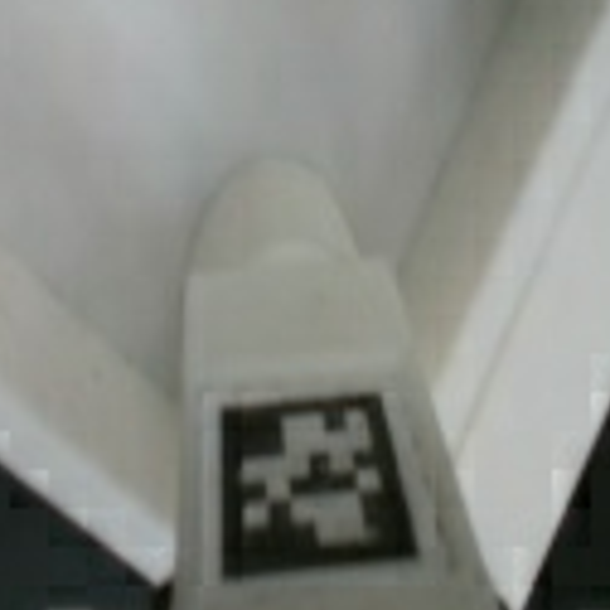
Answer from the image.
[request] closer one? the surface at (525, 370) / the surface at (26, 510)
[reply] surface at (525, 370)
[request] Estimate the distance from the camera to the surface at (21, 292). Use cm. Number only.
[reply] 12.9
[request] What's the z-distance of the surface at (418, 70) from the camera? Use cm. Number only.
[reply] 13.8
